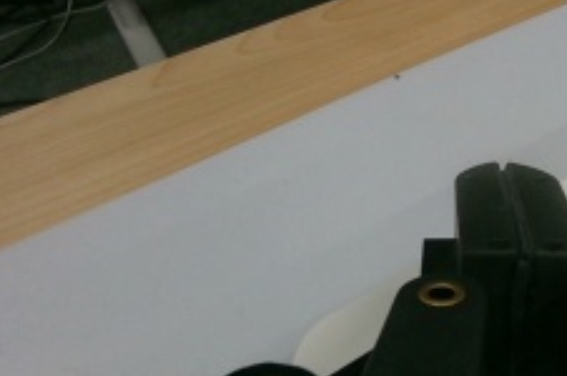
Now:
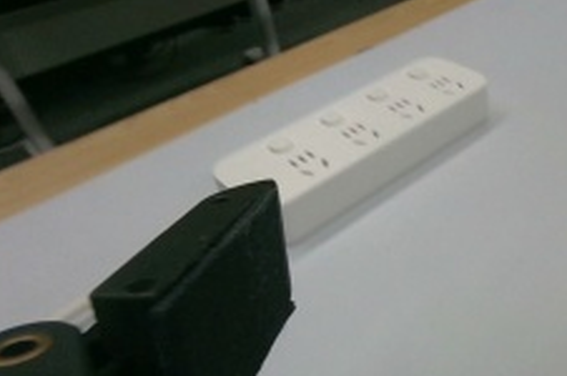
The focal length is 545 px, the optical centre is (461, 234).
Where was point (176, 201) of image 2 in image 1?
[206, 351]
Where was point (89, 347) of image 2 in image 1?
on the gripper
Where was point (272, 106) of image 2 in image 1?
[432, 94]
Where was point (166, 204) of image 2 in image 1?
[182, 356]
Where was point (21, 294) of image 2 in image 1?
out of view
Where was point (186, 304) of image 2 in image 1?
on the gripper
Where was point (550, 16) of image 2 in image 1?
out of view
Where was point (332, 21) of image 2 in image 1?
out of view
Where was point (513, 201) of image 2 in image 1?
out of view
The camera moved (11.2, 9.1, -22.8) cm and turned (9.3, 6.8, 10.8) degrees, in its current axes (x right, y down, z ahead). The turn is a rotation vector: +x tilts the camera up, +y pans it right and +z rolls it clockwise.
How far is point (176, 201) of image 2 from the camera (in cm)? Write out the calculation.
Same point in image 1: (206, 351)
Lens distortion: small
Without the rotation = (206, 351) rotated by (-9.3, -6.8, -10.8) degrees = (143, 518)
Shift in y = 518 − 201 = 317 px
Pixels from centre = 518 − 234 = 284 px
Depth = (focal length × move down − pixels from centre × move ahead) ÷ shift = (545 × 9.1 − 284 × (-22.8)) ÷ 317 = (4959.5 − (-6475.2)) ÷ 317 = 11434.7 ÷ 317 = 36.1 cm
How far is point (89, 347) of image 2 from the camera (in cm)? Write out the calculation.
Same point in image 1: it moves with the camera, so can't triangulate
Depth ≈ 6.7 cm
